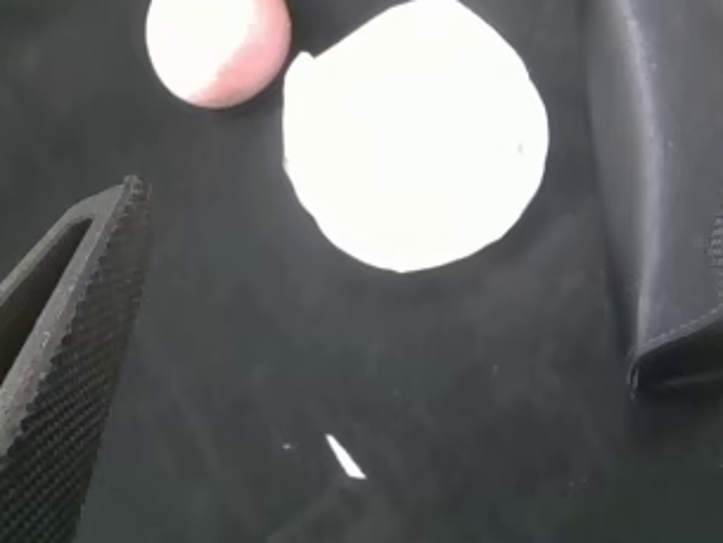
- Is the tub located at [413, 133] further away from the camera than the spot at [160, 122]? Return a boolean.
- false
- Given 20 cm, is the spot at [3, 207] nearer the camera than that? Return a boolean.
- false
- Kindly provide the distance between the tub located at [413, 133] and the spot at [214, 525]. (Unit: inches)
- Best guess: 7 in.
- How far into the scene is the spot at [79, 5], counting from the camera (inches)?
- It's about 17 in away.
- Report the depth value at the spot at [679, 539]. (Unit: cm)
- Somewhere near 24 cm.
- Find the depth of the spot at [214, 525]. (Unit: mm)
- 300 mm or so.
